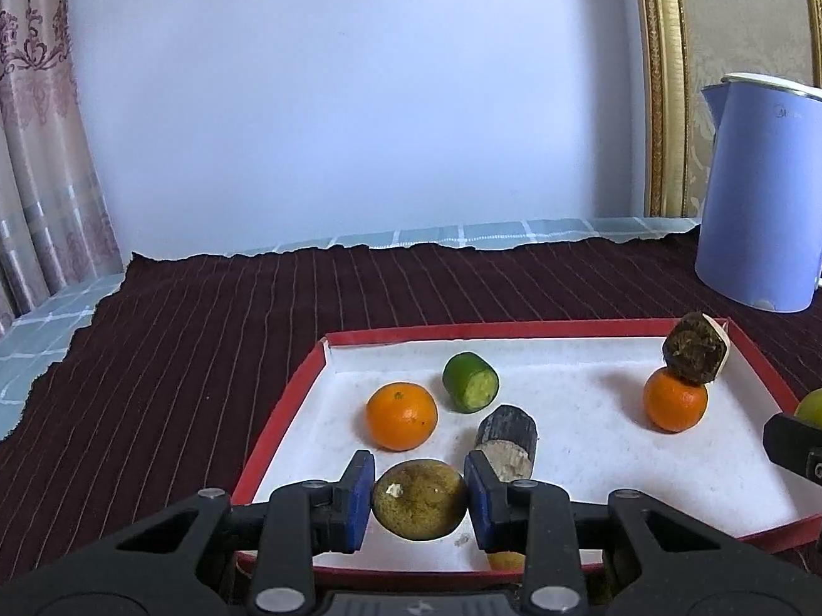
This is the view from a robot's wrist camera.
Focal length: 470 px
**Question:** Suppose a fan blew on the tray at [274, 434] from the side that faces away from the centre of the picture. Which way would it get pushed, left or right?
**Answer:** right

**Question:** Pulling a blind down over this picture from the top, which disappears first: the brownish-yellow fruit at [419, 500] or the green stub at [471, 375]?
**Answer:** the green stub

